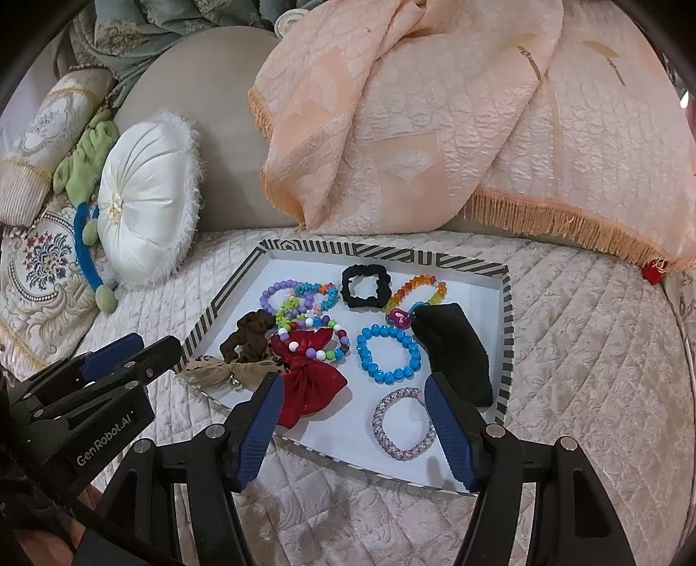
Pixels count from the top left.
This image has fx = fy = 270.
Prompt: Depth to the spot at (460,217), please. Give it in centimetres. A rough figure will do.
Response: Estimated at 33 cm.

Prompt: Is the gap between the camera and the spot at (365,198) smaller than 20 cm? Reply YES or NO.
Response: NO

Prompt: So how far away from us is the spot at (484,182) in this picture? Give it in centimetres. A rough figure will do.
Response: 27 cm, roughly.

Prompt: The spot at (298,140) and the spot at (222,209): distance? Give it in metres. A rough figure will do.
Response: About 0.29 m apart.

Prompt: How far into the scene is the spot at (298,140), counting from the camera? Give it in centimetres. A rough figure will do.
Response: Estimated at 31 cm.

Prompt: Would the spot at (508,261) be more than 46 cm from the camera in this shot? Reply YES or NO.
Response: NO

